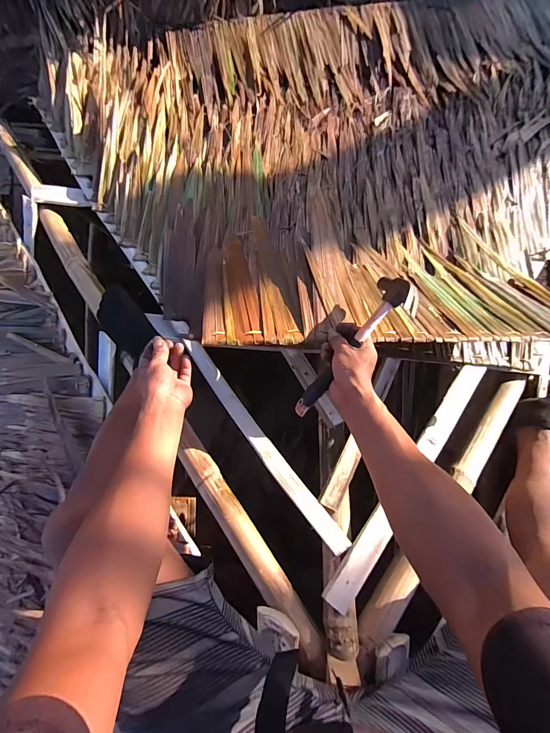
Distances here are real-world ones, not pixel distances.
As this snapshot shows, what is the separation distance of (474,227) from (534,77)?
0.85 m

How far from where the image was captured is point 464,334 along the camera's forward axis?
0.56 m

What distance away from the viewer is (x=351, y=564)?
546 mm

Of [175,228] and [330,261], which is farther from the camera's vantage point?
[175,228]

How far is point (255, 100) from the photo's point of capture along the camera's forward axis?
120.1 cm

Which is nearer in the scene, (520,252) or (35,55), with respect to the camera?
(520,252)

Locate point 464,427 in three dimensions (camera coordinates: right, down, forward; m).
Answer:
(0.440, 0.141, 0.768)

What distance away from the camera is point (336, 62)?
4.226 feet

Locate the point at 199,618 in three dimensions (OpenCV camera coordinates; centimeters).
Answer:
(-9.0, 29.8, 39.2)

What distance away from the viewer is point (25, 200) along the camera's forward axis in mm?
1059

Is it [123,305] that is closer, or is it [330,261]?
[330,261]

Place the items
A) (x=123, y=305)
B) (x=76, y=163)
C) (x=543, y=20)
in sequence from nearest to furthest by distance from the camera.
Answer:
(x=123, y=305) → (x=76, y=163) → (x=543, y=20)

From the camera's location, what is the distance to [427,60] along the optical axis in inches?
50.08

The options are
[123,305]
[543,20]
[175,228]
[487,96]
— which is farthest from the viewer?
[543,20]

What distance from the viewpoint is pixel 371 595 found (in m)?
0.57

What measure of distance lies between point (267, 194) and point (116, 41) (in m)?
0.99

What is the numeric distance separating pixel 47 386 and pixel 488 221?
1.27 meters

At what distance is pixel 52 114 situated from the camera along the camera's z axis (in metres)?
1.20

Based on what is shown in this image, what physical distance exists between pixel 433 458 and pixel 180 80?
148.4cm

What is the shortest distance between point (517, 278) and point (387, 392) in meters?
0.46

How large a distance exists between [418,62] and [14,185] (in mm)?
1643

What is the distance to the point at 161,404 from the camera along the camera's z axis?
1.433ft

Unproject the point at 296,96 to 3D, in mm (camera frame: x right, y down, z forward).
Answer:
(77, -994, 1222)
